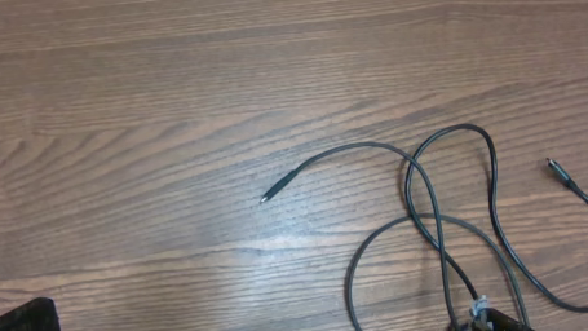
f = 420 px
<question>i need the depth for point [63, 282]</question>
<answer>0.344m</answer>
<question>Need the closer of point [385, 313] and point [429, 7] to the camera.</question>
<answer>point [385, 313]</answer>
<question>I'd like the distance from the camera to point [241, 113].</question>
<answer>0.409m</answer>
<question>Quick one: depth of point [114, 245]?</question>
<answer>0.358m</answer>
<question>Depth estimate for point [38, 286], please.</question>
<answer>0.340m</answer>
